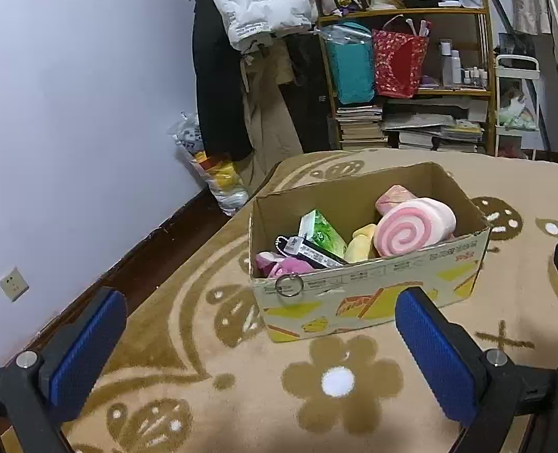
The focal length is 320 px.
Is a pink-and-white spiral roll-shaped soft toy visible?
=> Yes.
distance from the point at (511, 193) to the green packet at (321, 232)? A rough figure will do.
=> Around 38 centimetres.
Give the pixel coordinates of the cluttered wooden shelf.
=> (411, 13)
